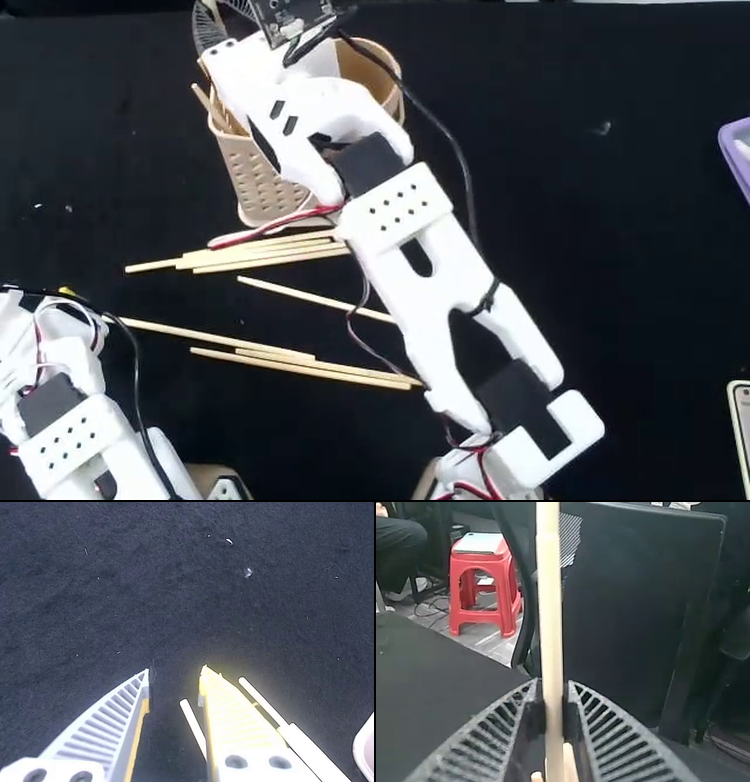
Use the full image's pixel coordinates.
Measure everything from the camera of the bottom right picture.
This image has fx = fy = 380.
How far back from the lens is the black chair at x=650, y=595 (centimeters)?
around 61.7 centimeters
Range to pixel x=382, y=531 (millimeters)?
around 1561 millimeters
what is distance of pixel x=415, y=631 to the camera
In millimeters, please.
around 568 millimeters
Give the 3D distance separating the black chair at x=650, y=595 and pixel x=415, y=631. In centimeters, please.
around 36.7 centimeters
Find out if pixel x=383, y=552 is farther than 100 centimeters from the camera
yes
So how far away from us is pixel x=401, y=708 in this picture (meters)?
around 0.448 meters
